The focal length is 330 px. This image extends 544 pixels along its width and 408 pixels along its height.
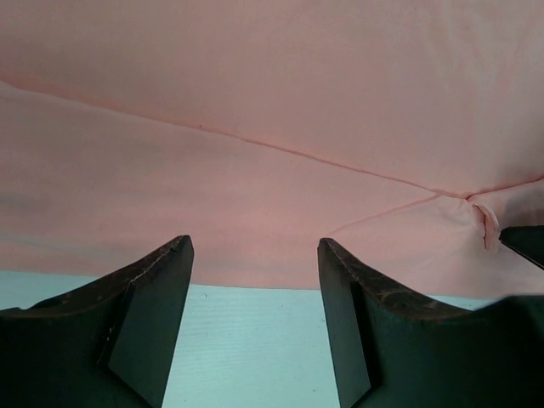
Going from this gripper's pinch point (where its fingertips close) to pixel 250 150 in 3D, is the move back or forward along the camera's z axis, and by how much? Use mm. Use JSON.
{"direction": "forward", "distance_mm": 68}

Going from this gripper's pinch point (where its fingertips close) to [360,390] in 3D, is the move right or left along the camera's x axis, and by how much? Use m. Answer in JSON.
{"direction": "right", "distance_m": 0.029}

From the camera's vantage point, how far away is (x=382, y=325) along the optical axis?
0.066m

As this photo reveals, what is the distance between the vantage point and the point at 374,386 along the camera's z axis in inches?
2.89

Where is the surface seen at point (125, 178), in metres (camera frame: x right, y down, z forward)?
(-0.082, -0.017, 0.195)

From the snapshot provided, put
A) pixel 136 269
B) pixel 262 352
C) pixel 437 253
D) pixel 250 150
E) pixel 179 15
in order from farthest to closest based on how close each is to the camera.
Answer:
pixel 437 253, pixel 262 352, pixel 250 150, pixel 179 15, pixel 136 269

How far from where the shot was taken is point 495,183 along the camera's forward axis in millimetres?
330

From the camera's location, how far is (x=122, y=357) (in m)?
0.081

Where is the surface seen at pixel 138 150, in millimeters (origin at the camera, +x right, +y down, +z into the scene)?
(-74, -33, 193)

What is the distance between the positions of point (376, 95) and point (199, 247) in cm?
16.6

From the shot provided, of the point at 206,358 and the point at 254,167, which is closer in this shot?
the point at 254,167

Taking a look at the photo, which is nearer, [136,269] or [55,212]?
[136,269]

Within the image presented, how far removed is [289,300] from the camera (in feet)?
0.916

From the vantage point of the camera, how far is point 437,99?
0.861 feet

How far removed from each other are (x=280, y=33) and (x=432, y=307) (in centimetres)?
18.1

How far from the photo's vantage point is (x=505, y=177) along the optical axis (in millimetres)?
332

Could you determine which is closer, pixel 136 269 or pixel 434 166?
pixel 136 269

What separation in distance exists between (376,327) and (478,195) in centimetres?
31.6

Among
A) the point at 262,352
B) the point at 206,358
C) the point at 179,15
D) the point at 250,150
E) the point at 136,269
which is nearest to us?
the point at 136,269

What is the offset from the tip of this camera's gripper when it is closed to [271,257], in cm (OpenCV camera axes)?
(1.0, 2.1, 10.4)

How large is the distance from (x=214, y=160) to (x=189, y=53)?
63mm

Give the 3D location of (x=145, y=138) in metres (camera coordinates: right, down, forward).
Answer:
(-0.069, -0.039, 0.192)

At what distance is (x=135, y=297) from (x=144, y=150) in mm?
126

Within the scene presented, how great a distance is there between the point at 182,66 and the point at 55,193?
100 mm

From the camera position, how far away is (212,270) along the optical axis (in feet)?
0.786

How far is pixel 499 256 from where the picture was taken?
369 millimetres

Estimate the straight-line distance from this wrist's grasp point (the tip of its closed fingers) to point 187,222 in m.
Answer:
0.084
